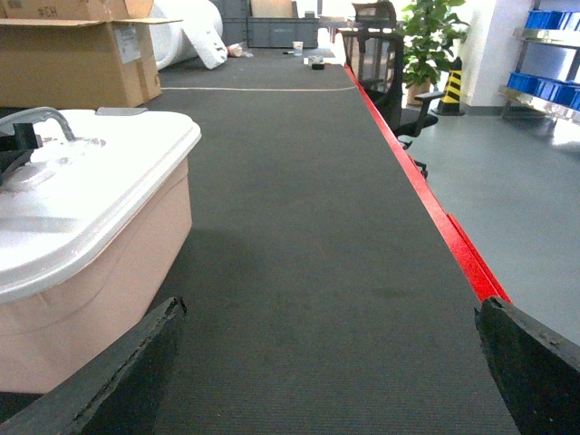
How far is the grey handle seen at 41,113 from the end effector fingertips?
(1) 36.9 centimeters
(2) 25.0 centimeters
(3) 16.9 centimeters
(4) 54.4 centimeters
1
